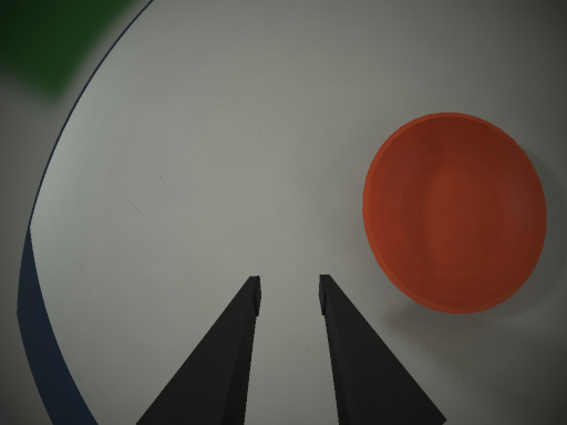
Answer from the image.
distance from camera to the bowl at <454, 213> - 12 cm
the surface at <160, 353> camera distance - 18 cm
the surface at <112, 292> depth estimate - 22 cm
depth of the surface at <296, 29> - 20 cm
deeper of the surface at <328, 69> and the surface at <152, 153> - The surface at <152, 153>
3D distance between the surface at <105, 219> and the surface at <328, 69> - 29 cm
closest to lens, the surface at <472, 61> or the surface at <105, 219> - The surface at <472, 61>
